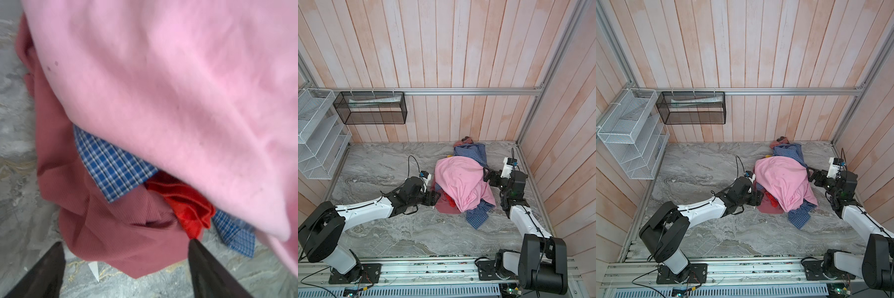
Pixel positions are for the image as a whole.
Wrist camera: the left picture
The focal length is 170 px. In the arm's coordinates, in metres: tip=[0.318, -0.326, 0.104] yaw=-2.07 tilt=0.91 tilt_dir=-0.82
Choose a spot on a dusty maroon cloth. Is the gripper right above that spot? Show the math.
Dusty maroon cloth: at (118, 232)
Spot straight below the gripper: (102, 242)
Gap right in the image ≈ 0.011 m
Gap up in the image ≈ 0.007 m
Image right, in the arm's axes = (cos(yaw), sin(yaw)) = (cos(-2.07), sin(-2.07)) = (-0.479, -0.878)
Image up, in the arm's axes = (-sin(yaw), cos(yaw)) = (0.878, -0.479)
Move = gap right × image right + gap up × image up = 0.011 × (-0.479, -0.878) + 0.007 × (0.878, -0.479) = (0.001, -0.013) m
New position = tip + move = (0.318, -0.326) + (0.001, -0.013) = (0.319, -0.339) m
Distance to move = √(0.001² + (-0.013)²) = 0.013 m
Lined up (within 0.02 m)? 0.013 < 0.02, so yes
